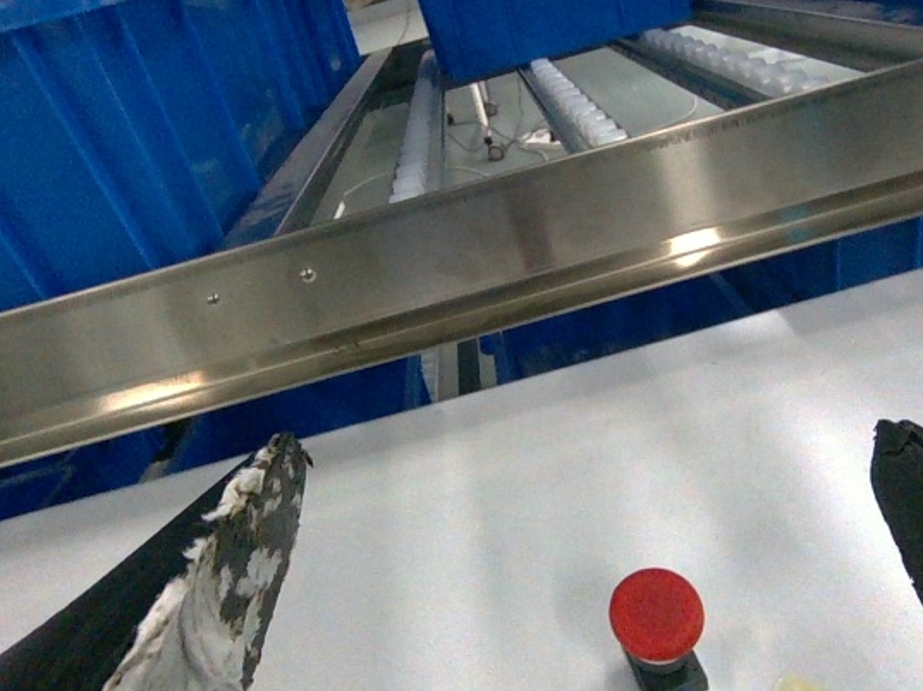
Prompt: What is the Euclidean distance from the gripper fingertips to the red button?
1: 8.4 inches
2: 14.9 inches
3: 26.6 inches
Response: 1: 8.4 inches

